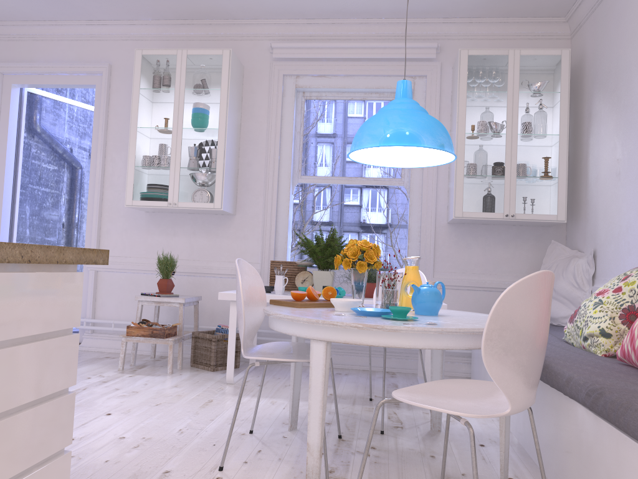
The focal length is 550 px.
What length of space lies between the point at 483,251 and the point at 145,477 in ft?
10.7

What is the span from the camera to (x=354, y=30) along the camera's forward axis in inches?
187

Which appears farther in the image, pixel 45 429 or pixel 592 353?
pixel 592 353

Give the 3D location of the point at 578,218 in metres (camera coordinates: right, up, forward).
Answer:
(1.97, 0.16, 4.19)

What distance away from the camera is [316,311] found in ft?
7.82

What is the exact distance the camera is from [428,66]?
465 centimetres

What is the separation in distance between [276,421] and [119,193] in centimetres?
288

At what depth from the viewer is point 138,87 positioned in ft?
14.9

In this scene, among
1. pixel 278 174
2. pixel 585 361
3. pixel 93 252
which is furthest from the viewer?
pixel 278 174

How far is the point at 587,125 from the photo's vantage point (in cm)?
408

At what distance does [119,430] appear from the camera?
104 inches

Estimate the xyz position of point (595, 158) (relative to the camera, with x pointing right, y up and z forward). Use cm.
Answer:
(195, 57, 390)

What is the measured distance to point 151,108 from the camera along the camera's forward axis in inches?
178

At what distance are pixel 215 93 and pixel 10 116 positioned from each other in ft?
7.12

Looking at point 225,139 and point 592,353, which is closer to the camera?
point 592,353

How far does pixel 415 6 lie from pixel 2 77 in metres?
3.81

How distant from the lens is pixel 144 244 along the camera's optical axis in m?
4.87

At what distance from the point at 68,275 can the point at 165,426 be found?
155cm

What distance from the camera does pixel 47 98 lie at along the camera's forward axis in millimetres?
5561

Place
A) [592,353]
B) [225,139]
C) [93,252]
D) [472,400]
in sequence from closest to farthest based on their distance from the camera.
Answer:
1. [93,252]
2. [472,400]
3. [592,353]
4. [225,139]

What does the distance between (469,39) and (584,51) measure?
899 mm

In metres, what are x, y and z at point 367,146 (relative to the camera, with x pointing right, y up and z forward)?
(0.24, 0.46, 2.71)

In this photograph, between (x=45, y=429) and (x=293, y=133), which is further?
(x=293, y=133)
